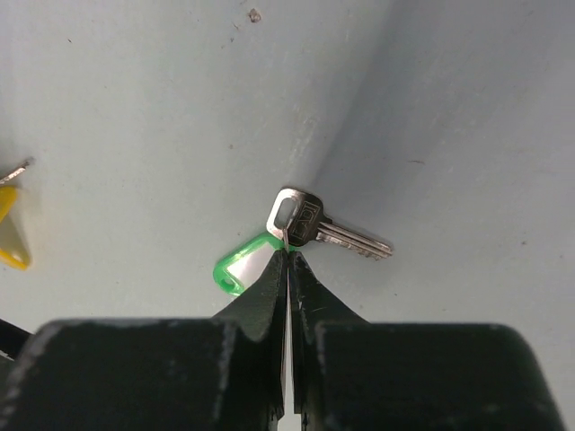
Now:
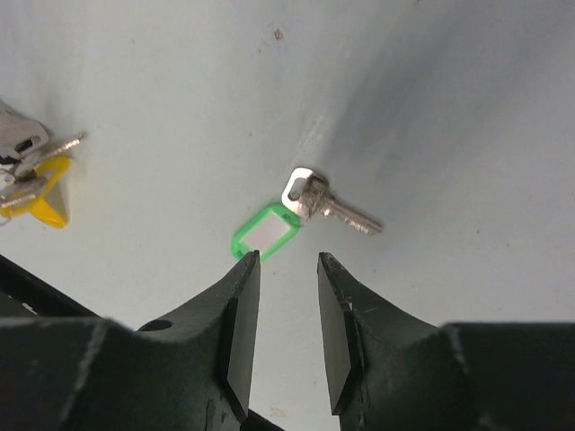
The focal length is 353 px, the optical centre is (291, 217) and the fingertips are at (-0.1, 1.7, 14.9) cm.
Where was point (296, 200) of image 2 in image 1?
[283, 226]
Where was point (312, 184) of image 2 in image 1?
[302, 206]
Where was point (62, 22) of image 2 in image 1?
out of view
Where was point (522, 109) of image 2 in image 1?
out of view
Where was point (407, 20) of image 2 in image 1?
out of view
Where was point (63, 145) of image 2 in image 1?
[6, 174]
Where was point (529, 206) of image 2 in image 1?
out of view
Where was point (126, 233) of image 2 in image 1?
[98, 269]
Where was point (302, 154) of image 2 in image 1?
[297, 167]
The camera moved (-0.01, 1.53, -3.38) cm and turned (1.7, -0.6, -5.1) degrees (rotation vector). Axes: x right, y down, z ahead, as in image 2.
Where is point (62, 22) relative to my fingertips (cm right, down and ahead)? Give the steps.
In image 1: out of view, so can't triangulate
Depth ≈ 17.9 cm
Right of the camera ≈ -11.8 cm
Down from the camera ≈ -10.0 cm
From the fingertips = (right, down, depth) - fingertips = (-11.8, -10.0, 17.9) - (-0.1, 1.7, 14.9) = (-11.7, -11.7, 3.0) cm
Would closing now pinch that exact spot? no
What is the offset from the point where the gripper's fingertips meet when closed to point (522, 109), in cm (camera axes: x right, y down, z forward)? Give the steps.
In image 1: out of view, so can't triangulate
Depth ≈ 13.8 cm
Right of the camera ≈ 9.2 cm
Down from the camera ≈ -4.3 cm
From the fingertips = (right, down, depth) - fingertips = (9.2, -4.3, 13.8) - (-0.1, 1.7, 14.9) = (9.3, -6.0, -1.1) cm
Would closing now pinch that exact spot? no
